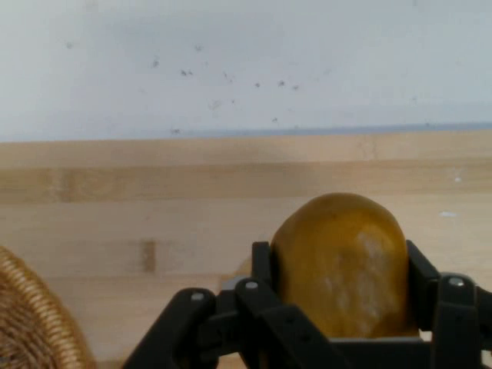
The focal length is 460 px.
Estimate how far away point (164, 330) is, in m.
0.115
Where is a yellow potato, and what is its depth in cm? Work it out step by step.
Location: (344, 266)
Opposite edges: (277, 277), (408, 259)
Size in pixels = sqrt((408 - 277)**2 + (277 - 259)**2) = 132 px
Actual size ~ 4.6 cm
Distance from the camera = focal length * actual size / size in pixels = 460 * 4.6 / 132 = 16.0 cm
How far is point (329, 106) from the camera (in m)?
0.349
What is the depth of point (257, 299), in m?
0.127
